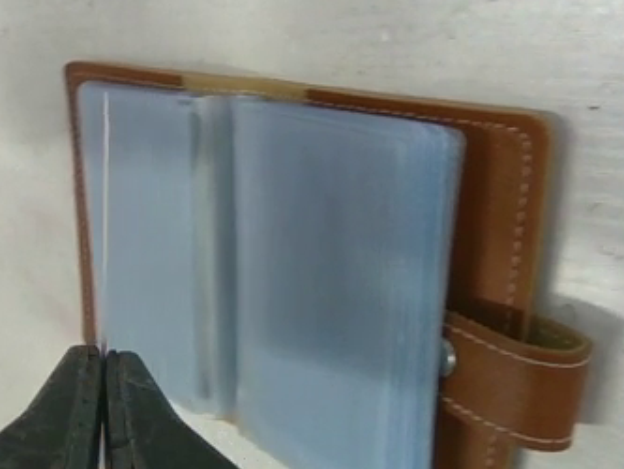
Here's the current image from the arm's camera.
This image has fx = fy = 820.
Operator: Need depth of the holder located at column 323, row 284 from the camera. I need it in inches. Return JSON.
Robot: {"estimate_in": 7.8}
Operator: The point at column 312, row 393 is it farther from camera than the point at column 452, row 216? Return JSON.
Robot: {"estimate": true}
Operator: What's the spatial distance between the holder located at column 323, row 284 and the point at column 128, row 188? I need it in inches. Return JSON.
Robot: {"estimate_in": 3.1}
